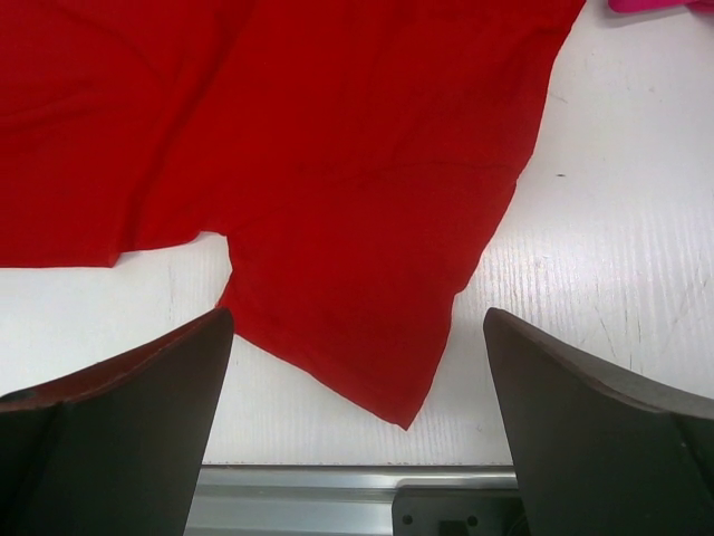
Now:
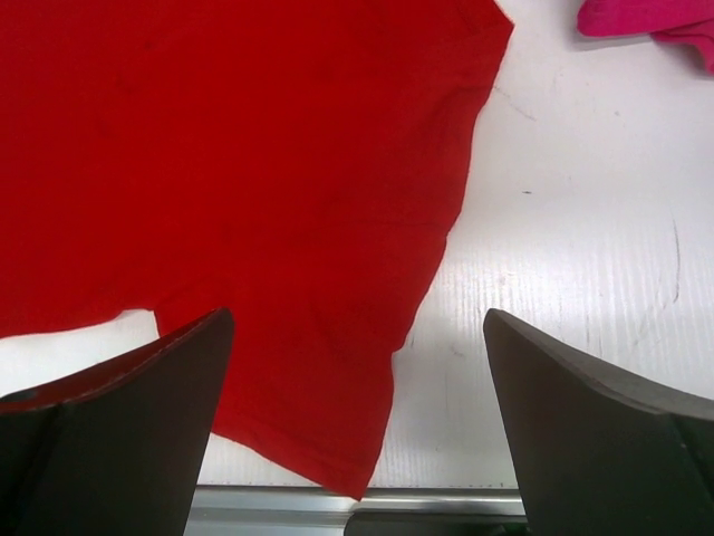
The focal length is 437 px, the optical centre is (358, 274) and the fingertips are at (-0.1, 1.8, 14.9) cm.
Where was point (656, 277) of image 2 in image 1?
[696, 255]
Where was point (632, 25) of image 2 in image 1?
out of view
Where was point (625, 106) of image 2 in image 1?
[661, 83]
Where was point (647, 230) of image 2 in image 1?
[686, 210]
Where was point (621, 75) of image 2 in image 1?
[657, 50]
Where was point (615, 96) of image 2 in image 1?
[650, 73]
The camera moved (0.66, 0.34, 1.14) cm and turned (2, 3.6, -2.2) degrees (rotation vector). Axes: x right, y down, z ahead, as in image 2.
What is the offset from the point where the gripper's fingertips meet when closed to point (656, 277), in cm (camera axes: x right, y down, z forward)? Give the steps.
Match in image 1: (696, 255)
Lens distortion: small
With the camera's turn undone = (696, 255) rotated by (-2, -3.6, 2.2) degrees = (654, 283)
Disparity in y = 283 - 277 = 6 px, too small to triangulate
Depth by eye ≈ 25.7 cm
Right of the camera ≈ 17.8 cm
Down from the camera ≈ 0.2 cm
Offset = (right, down, depth) - fingertips = (17.8, 0.2, 25.7) - (-0.1, 1.8, 14.9) = (17.9, -1.6, 10.8) cm
If I closed now, would that point be between the fingertips? no
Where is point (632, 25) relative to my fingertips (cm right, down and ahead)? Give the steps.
Match in image 1: out of view, so can't triangulate
Depth by eye ≈ 26.4 cm
Right of the camera ≈ 16.8 cm
Down from the camera ≈ -15.2 cm
Offset = (right, down, depth) - fingertips = (16.8, -15.2, 26.4) - (-0.1, 1.8, 14.9) = (16.9, -17.0, 11.5) cm
If I closed now, would that point be between the fingertips? no
